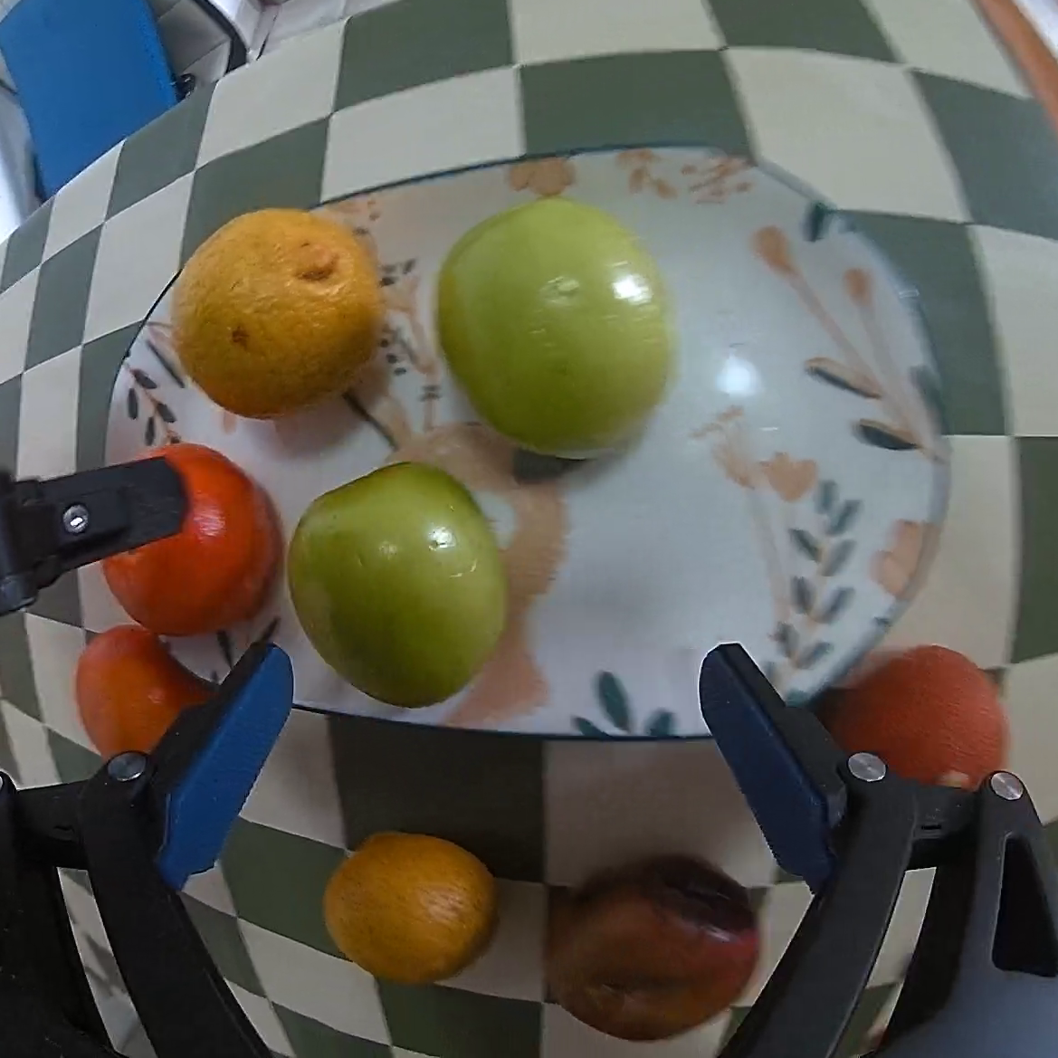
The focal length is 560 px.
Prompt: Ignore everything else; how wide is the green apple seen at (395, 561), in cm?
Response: About 4.8 cm

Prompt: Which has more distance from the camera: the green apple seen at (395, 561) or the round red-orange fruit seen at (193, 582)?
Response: The round red-orange fruit

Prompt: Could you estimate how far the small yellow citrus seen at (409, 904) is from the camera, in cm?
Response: About 12.6 cm

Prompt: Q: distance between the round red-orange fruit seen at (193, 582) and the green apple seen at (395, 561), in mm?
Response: About 70 mm

